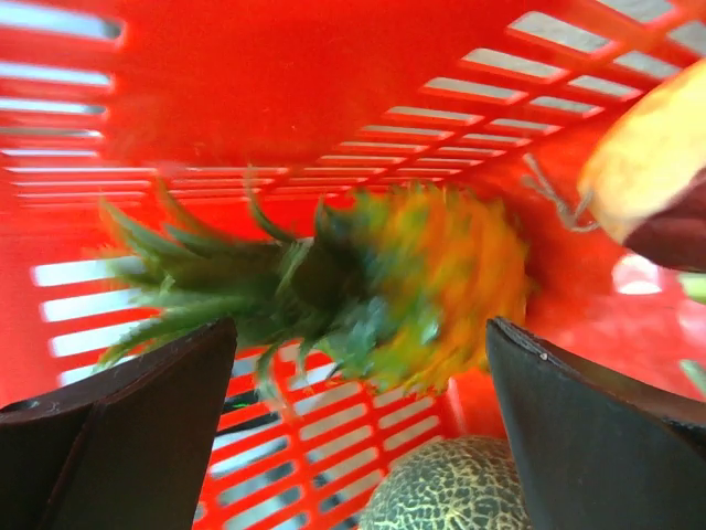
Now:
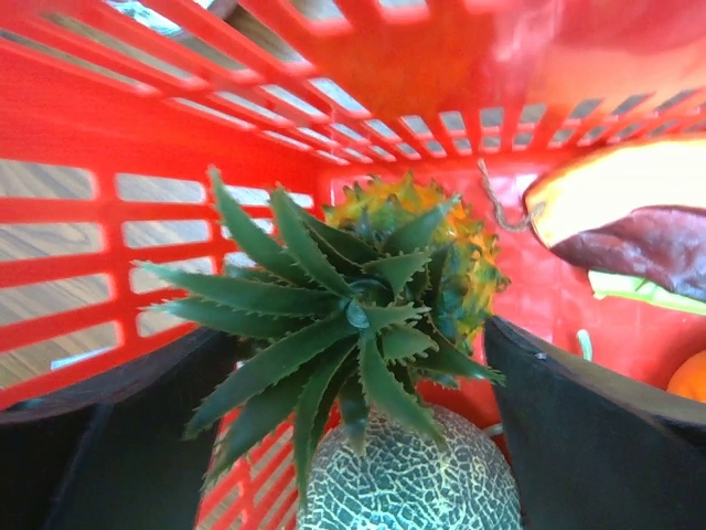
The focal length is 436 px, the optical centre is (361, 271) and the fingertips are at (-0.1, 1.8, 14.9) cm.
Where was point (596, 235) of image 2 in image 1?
[670, 221]
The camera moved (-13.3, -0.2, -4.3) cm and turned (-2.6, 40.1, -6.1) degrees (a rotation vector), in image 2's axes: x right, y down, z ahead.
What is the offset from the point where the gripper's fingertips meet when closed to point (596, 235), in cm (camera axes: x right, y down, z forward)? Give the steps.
Match in image 1: (670, 221)
Lens distortion: small
With the camera's turn undone = (670, 221) rotated by (2.6, -40.1, 6.1) degrees = (329, 224)
Disparity in x = 329 - 596 = -267 px
Pixels from centre = 329 - 361 = -32 px
Depth = (focal length * move right - pixels from centre * move ahead) / disparity = (436 * (-13.3) - (-32) * (-4.3)) / (-267) = (-5798.8 - 137.6) / (-267) = -5936.4 / (-267) = 22.2 cm
Right of the camera ~ 12.1 cm
Down from the camera ~ -1.9 cm
Offset = (right, down, depth) - fingertips = (12.1, -1.9, 22.2) - (-0.1, 1.8, 14.9) = (12.2, -3.7, 7.3) cm
Between the fingers? no
